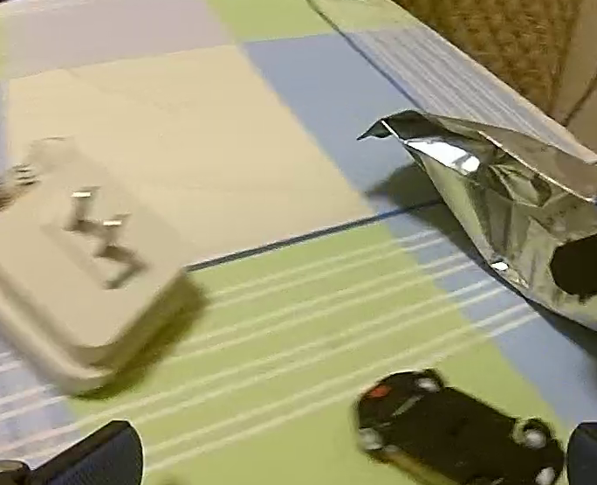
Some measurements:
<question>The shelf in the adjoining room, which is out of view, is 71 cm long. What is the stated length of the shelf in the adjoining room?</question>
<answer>71 cm</answer>
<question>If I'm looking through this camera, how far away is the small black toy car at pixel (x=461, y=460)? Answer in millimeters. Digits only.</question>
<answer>173</answer>
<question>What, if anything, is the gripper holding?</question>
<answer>The gripper does not appear to be holding anything.</answer>
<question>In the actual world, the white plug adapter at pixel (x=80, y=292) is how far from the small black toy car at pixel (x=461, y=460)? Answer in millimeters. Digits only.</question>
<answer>121</answer>
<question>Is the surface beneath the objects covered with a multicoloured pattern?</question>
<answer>Yes, it is.</answer>
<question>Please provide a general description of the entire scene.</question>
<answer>A dark toy car, a white device with metal prongs and a shiny silver foil package rest on a table with a patterned covering of green, blue, cream and pale purple areas. Dark gripper fingers are visible at the lower corners, and a brown woven surface appears in the upper right background.</answer>
